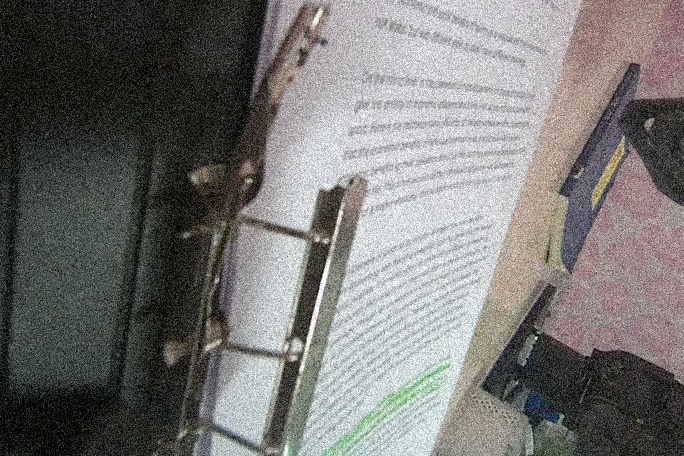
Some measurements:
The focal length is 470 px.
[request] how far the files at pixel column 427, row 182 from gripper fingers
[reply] Roughly 9.3 centimeters.
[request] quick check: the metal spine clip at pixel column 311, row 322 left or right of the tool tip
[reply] Left.
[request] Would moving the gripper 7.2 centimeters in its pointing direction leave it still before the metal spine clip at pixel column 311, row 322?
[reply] No.
